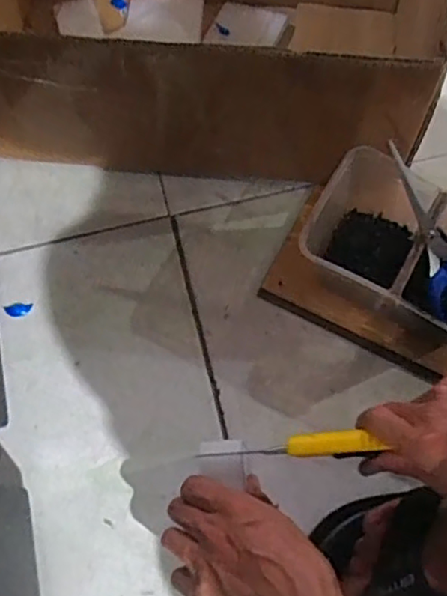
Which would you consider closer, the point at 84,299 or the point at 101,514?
the point at 101,514

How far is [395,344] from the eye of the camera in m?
0.527

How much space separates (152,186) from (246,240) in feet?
0.359

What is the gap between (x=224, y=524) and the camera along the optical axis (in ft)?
1.287

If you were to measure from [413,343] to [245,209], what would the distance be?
0.203 metres

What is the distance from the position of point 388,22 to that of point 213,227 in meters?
0.308

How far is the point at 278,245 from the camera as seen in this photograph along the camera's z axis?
0.572 metres

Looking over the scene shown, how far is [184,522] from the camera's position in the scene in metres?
0.414

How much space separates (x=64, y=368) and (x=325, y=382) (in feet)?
0.760

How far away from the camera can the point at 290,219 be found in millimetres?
577

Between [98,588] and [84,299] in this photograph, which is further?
[84,299]

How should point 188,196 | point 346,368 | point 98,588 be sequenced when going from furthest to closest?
1. point 188,196
2. point 346,368
3. point 98,588

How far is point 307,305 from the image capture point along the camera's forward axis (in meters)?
0.544

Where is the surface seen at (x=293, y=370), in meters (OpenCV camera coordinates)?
(0.063, 0.064, 0.531)

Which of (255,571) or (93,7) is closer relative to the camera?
(255,571)

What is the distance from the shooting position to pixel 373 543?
448 millimetres

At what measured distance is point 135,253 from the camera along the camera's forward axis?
571mm

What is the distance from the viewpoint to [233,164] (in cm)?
57.1

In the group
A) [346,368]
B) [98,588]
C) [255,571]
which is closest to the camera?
[255,571]

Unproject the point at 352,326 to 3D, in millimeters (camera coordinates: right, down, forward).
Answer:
(116, 26, 536)

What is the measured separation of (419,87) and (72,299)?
0.348 m

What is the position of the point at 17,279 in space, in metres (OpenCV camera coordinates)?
(-0.191, -0.017, 0.562)

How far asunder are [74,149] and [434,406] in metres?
0.392
